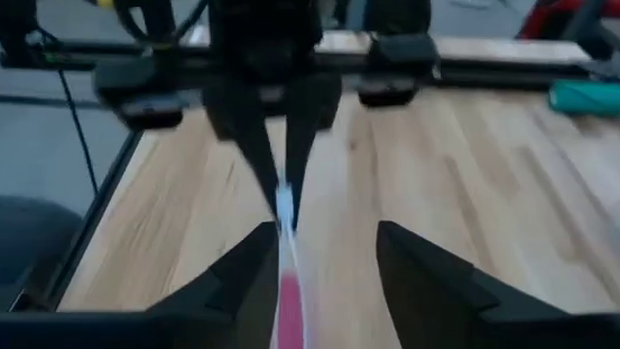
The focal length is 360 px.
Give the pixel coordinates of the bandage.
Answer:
(288,315)

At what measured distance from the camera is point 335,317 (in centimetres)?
32.9

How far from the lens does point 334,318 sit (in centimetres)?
32.8

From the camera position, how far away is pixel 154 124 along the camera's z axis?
0.22 metres

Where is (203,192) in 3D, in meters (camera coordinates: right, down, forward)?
(-0.126, 0.021, 0.423)

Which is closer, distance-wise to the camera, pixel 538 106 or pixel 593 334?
pixel 593 334

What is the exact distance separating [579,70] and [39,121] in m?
2.03

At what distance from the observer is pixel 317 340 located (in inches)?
12.35

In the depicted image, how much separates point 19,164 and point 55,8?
173.4 cm

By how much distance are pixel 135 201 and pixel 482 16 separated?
3.01 metres

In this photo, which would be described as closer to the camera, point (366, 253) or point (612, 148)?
point (366, 253)

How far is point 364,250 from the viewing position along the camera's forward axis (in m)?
0.38

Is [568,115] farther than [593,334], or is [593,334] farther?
[568,115]

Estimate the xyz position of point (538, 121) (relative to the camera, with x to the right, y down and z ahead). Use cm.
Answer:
(34.3, -7.9, 55.6)

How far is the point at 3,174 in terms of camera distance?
4.692 feet

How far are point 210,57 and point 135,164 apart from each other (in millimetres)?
310

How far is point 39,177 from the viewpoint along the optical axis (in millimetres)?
1428

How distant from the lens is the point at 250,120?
0.19 meters
